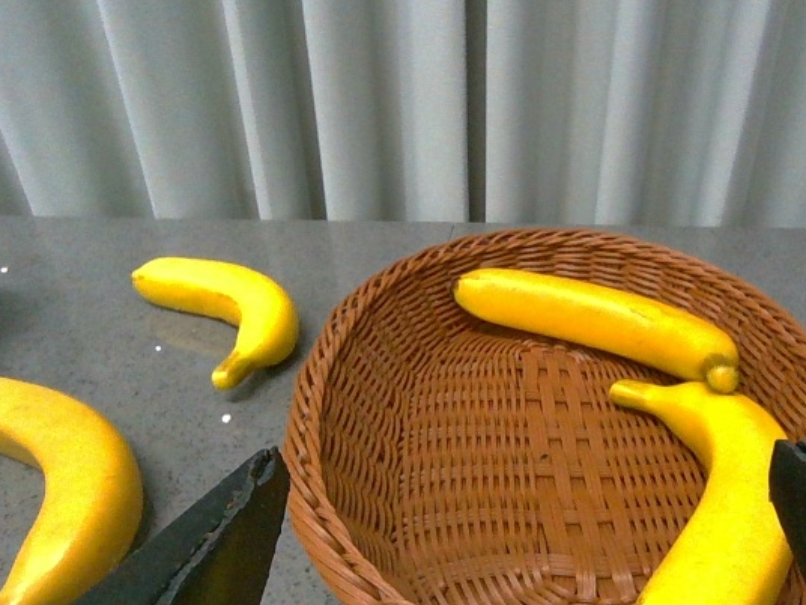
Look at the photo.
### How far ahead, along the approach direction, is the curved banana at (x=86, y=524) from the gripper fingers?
9.4 centimetres

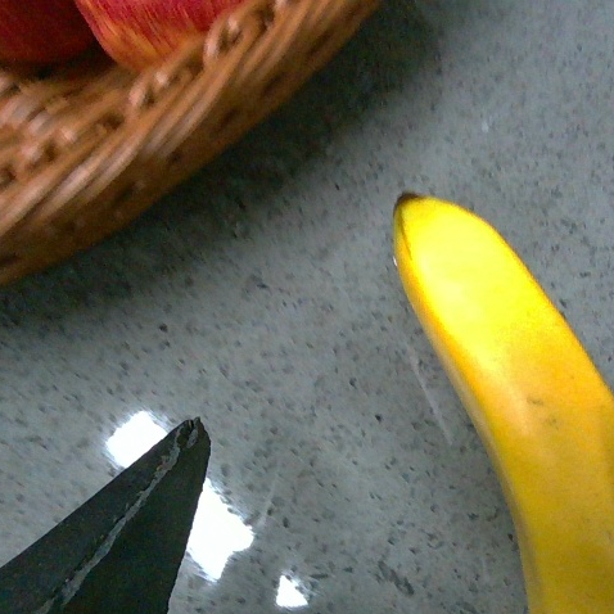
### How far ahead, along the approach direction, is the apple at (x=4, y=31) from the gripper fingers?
10.5 centimetres

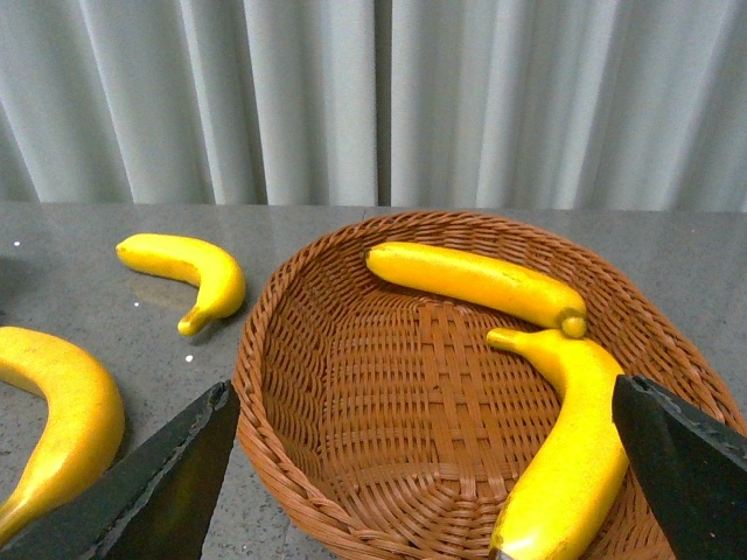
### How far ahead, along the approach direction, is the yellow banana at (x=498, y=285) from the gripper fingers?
23.6 centimetres

